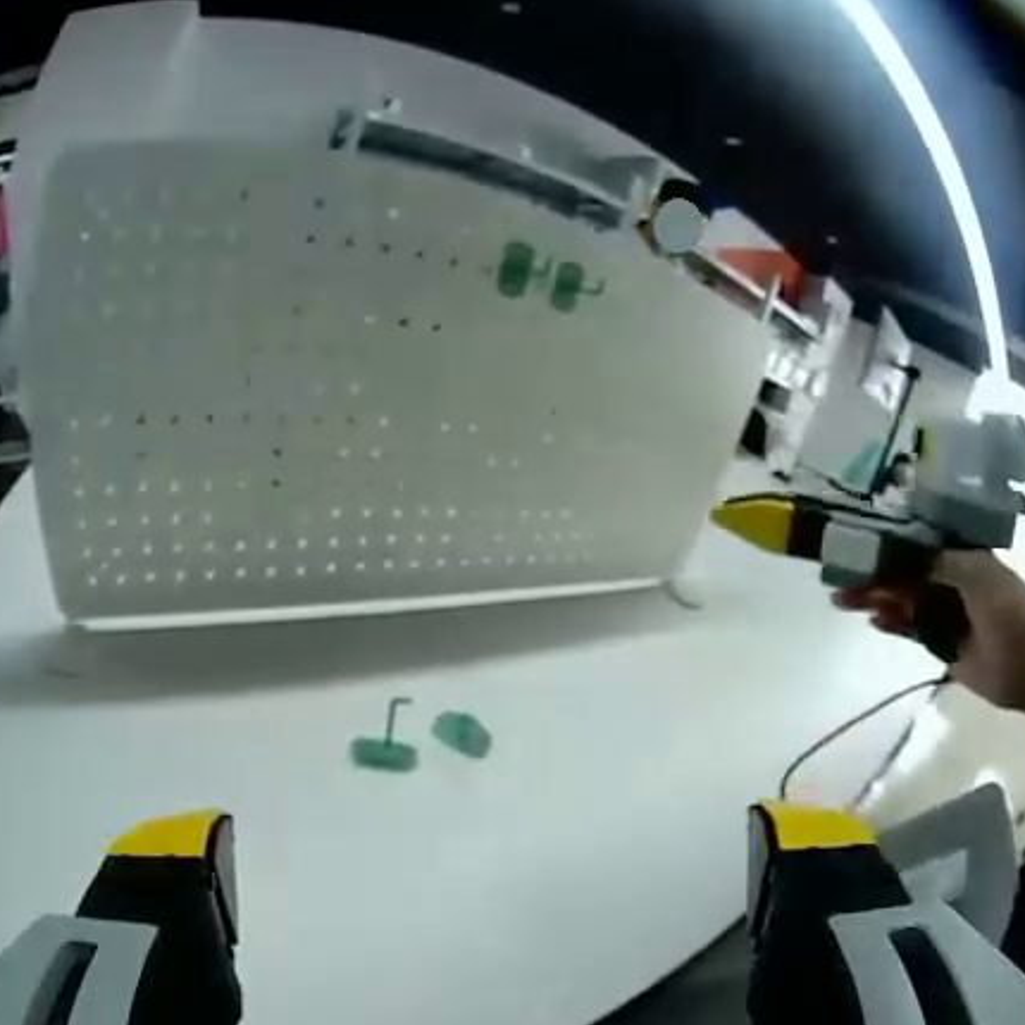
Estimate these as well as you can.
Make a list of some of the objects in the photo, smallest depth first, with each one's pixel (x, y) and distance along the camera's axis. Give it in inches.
1. white pegboard: [256, 377], 11.8 in
2. green plastic hook: [384, 754], 12.8 in
3. green plastic hook: [518, 268], 13.2 in
4. green plastic hook: [463, 732], 14.1 in
5. green plastic hook: [570, 284], 14.2 in

